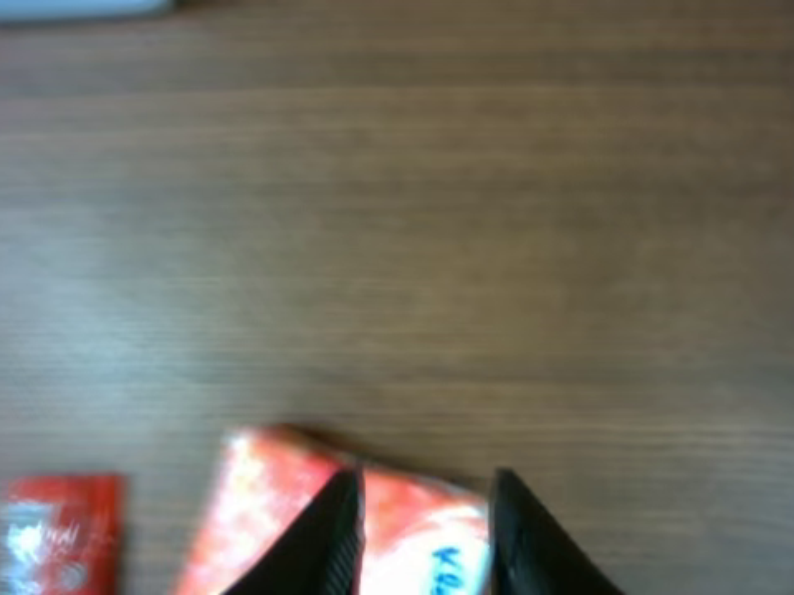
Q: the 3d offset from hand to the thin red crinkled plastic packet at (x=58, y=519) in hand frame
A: left 110 mm / down 55 mm / forward 44 mm
